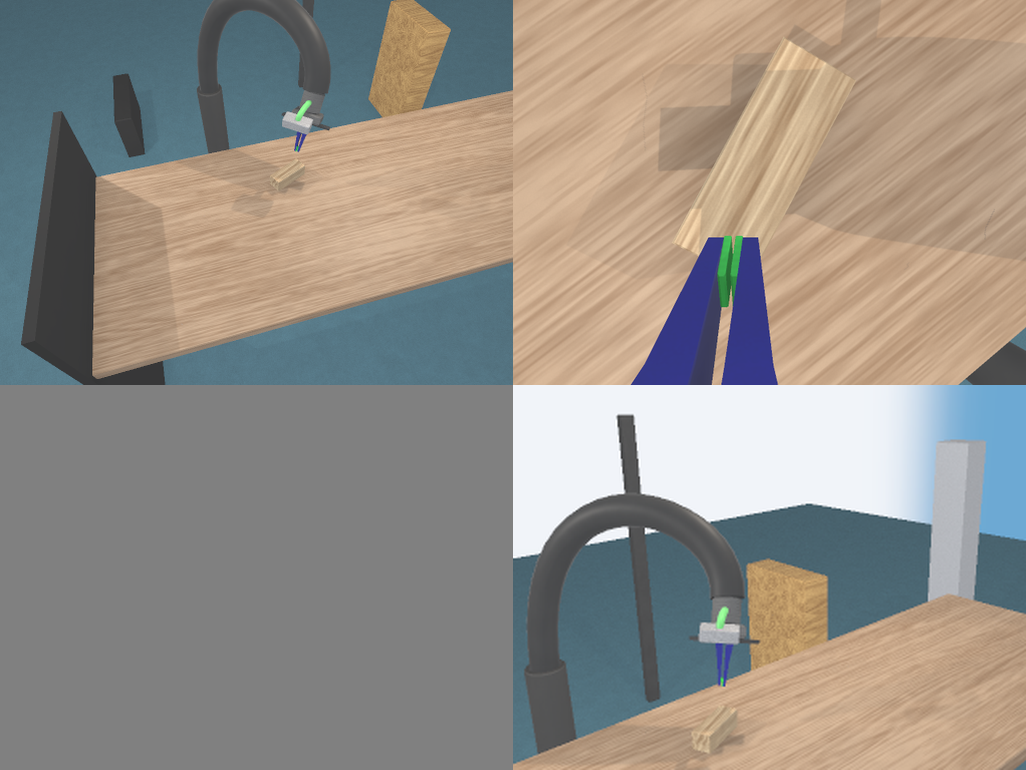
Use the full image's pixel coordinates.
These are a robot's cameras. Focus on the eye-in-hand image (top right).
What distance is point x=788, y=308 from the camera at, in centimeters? I'd estimate 19.0 cm.
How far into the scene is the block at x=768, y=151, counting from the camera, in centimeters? Depth: 15.0 cm.
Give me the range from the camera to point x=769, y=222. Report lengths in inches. Roughly 6.0 in.
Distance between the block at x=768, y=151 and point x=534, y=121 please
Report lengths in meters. Just about 0.118 m.
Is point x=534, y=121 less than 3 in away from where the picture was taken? no
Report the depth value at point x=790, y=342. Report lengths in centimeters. 19.1 cm or so.
